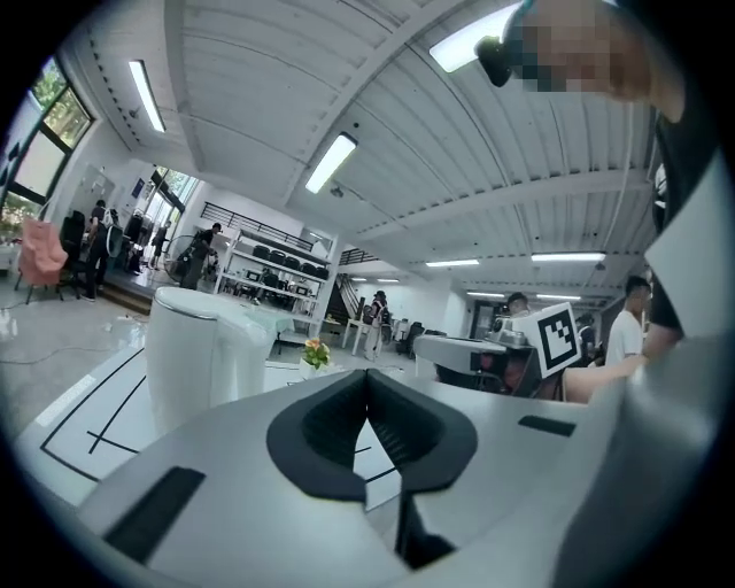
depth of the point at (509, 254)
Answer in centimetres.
Roughly 289.7 centimetres from the viewpoint.
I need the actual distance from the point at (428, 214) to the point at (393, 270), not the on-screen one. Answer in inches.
roughly 103.6 inches
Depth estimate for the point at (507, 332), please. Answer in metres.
It's roughly 0.166 metres from the lens.
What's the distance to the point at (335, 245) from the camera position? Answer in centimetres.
Estimated at 384.2 centimetres.
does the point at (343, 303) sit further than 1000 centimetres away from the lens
No
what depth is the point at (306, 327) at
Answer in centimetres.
Estimated at 399.1 centimetres.
